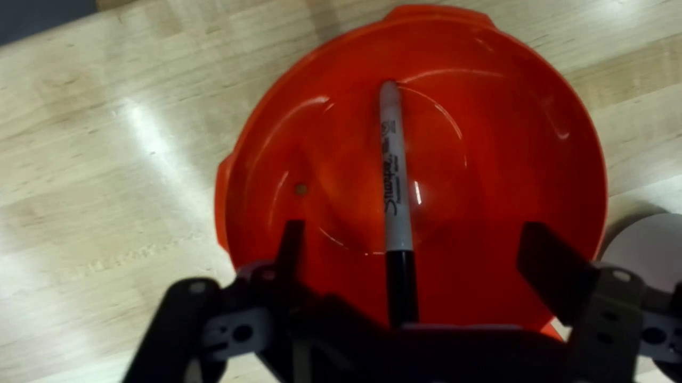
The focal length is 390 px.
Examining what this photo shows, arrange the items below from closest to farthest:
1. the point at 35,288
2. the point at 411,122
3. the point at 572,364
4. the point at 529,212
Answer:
the point at 572,364, the point at 529,212, the point at 411,122, the point at 35,288

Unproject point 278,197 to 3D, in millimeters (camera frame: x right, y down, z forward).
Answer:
(-31, 3, 189)

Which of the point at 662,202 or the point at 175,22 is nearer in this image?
the point at 175,22

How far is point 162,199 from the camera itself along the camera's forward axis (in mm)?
215

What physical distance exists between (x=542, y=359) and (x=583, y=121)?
0.313 ft

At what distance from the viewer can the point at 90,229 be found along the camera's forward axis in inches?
8.51

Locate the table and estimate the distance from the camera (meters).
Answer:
(96, 186), 0.211 meters

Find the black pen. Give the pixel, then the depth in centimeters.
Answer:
[395, 175], 17.5 centimeters

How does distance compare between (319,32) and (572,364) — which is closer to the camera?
(572,364)

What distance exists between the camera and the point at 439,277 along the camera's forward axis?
0.20 meters

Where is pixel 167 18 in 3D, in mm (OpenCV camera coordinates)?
(-86, -86, 192)

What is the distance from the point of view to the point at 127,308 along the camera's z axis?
230mm

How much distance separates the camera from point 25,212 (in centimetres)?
21.1

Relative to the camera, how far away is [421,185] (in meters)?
0.21

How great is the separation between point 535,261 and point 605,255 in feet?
0.36

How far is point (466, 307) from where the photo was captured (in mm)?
183

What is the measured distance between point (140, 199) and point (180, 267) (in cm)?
4.4

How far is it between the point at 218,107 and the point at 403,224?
0.373 ft

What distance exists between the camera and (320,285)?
0.631 ft
